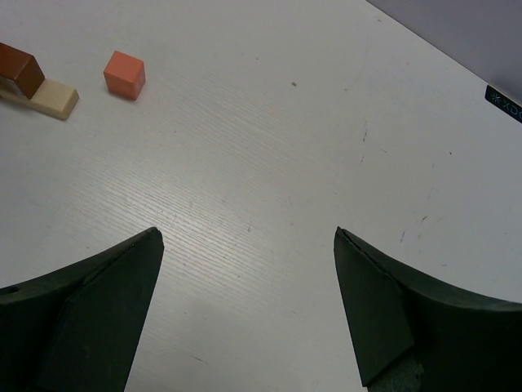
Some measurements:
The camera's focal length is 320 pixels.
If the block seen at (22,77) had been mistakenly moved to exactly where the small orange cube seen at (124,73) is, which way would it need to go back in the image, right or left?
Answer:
left
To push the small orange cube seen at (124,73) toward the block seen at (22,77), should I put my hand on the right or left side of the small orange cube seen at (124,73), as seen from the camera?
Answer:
right
